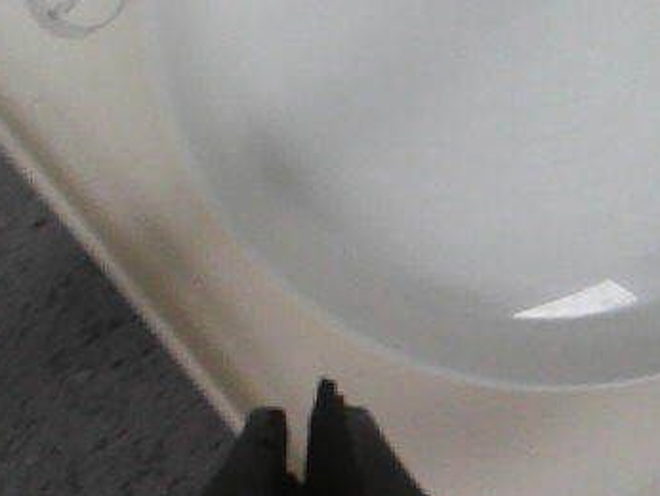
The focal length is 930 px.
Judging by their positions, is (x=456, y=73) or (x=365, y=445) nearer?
(x=365, y=445)

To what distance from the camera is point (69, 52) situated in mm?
250

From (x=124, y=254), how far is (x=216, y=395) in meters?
0.045

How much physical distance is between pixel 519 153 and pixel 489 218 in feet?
0.059

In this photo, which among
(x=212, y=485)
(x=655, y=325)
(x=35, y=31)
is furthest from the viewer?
(x=35, y=31)

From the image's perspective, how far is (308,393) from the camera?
0.788 feet

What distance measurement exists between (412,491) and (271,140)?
0.513 ft

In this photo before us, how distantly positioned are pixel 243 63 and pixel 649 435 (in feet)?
0.455

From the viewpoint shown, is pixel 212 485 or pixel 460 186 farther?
pixel 460 186

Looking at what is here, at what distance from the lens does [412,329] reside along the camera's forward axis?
23.2 centimetres

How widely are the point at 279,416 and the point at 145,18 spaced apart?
0.156 metres

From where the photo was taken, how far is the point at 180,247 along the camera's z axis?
24.5 cm

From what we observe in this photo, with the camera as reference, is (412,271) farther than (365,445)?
Yes

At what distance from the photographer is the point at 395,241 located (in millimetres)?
238

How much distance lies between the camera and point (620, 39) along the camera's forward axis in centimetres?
23.7

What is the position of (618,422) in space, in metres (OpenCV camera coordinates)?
(0.072, 0.043, 0.234)

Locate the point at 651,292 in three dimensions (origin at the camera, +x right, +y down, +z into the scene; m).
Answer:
(0.078, 0.011, 0.230)

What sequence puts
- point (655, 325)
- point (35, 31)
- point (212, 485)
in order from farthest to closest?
point (35, 31), point (655, 325), point (212, 485)

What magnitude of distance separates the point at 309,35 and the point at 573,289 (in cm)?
9.3

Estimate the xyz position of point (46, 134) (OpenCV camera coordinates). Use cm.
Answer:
(-7.5, -3.0, 24.7)

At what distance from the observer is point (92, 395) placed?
0.808 feet

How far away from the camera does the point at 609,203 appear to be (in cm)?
23.5

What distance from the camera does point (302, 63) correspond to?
243 millimetres
